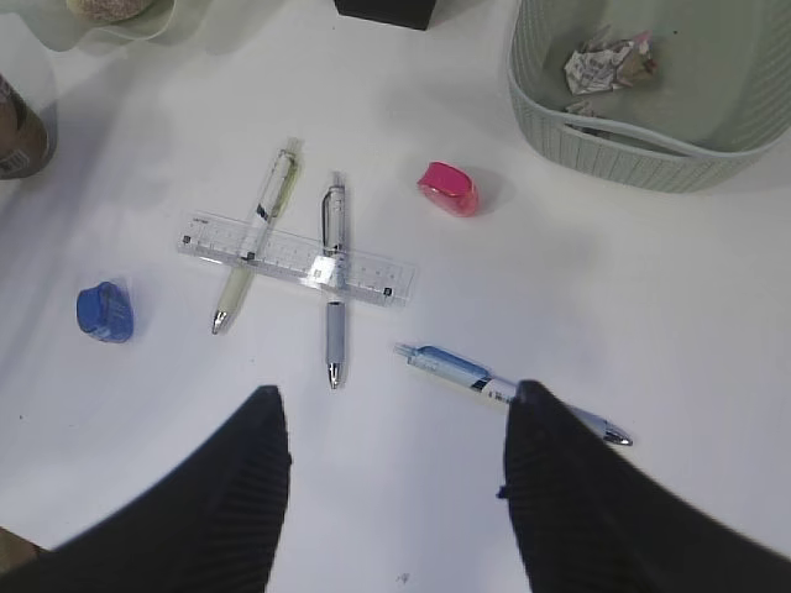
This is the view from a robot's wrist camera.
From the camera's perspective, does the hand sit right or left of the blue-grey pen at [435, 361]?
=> left
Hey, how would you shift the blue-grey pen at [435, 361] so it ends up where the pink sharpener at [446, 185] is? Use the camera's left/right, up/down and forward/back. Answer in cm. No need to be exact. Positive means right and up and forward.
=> (+1, +11, +0)
